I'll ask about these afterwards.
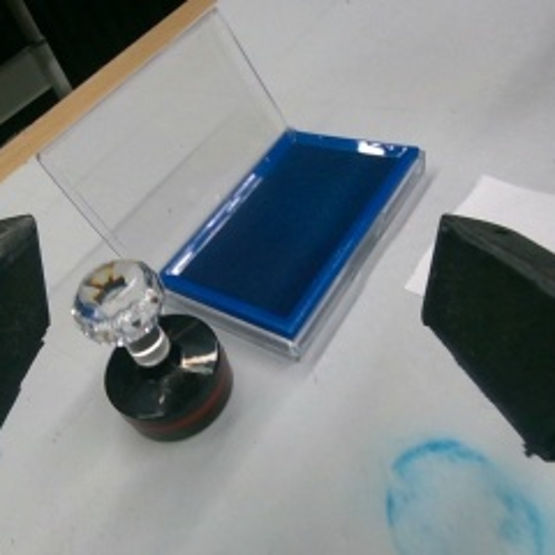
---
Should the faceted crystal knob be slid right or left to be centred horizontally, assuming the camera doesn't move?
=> Right
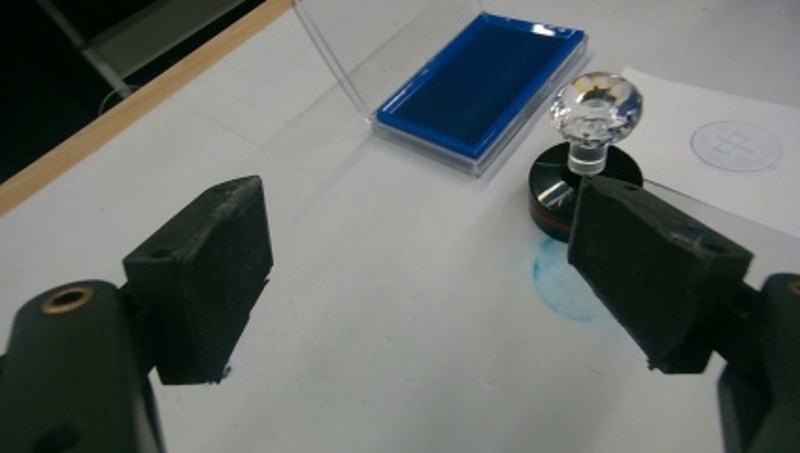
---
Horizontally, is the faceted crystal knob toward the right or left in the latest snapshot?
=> Right
